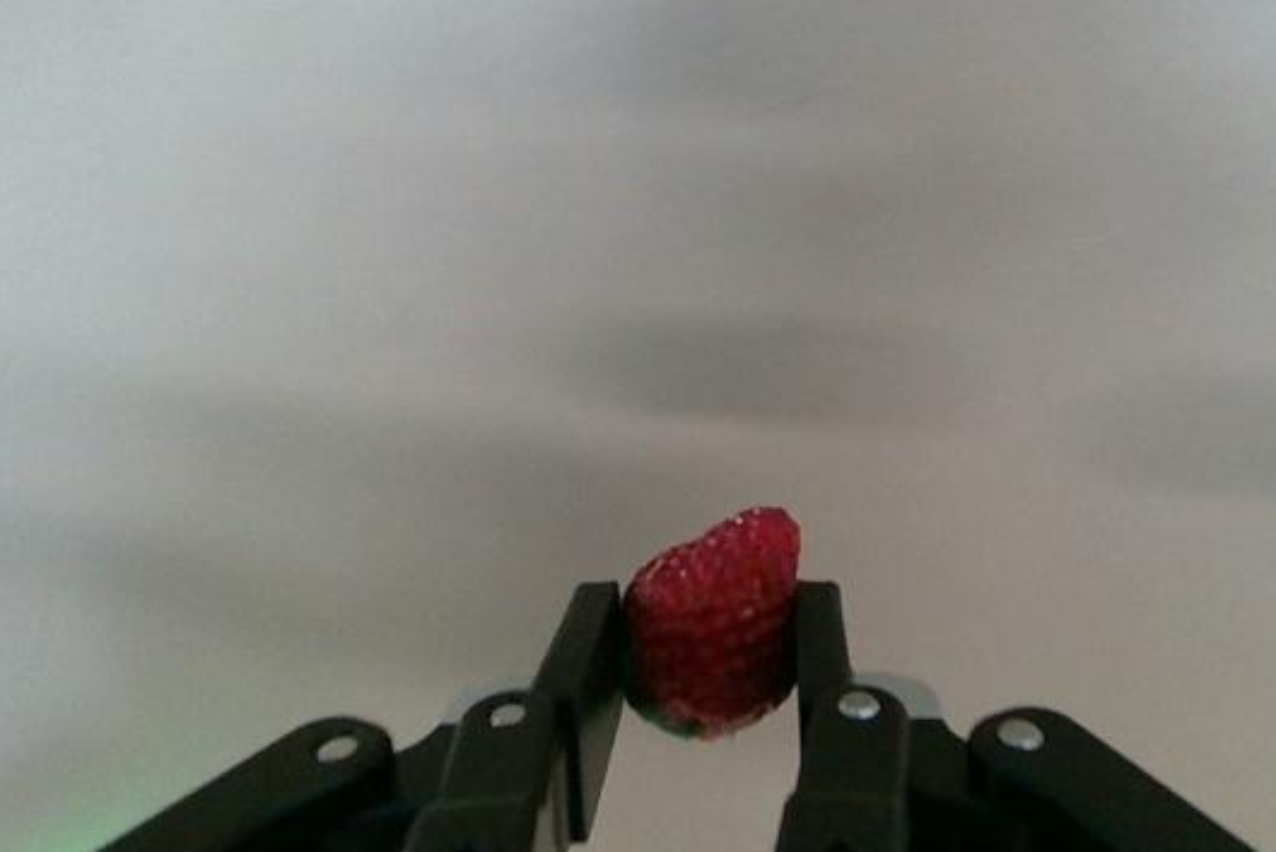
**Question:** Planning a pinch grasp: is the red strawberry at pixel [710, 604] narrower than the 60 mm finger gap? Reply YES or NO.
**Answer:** YES

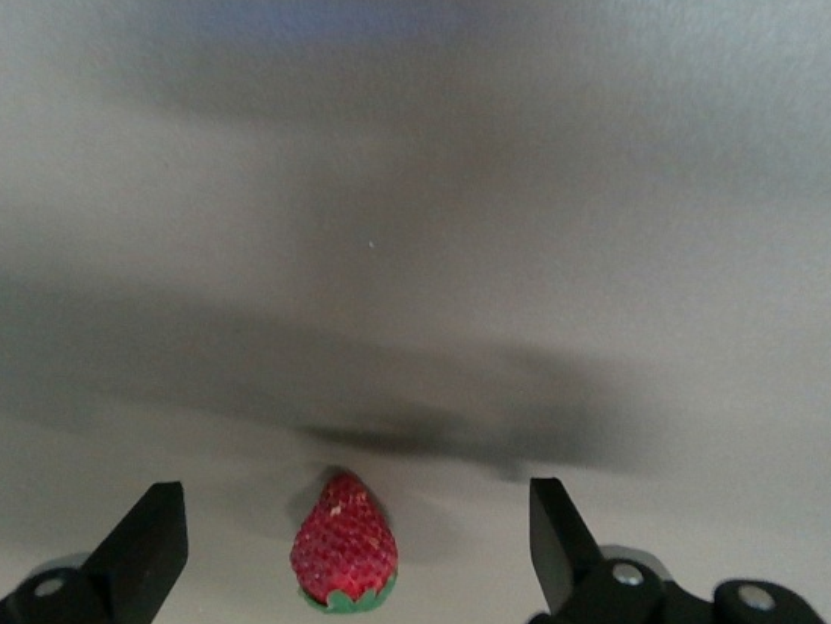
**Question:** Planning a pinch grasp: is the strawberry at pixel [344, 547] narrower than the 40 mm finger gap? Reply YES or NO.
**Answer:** YES

